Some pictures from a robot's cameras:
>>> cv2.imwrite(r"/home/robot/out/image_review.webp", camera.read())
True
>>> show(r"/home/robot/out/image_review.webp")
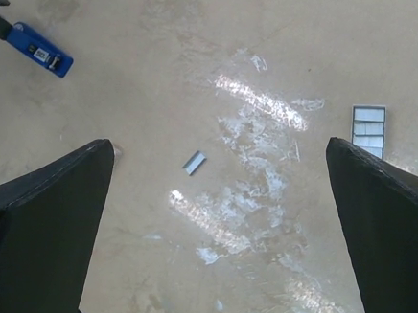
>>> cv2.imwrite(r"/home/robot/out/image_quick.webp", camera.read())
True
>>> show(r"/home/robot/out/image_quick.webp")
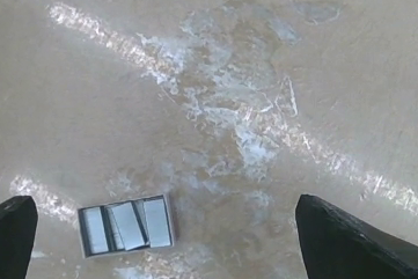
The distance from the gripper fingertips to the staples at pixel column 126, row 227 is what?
The straight-line distance between the gripper tips and the staples at pixel column 126, row 227 is 11.4 cm.
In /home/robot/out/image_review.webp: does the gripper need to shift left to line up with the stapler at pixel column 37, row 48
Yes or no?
yes
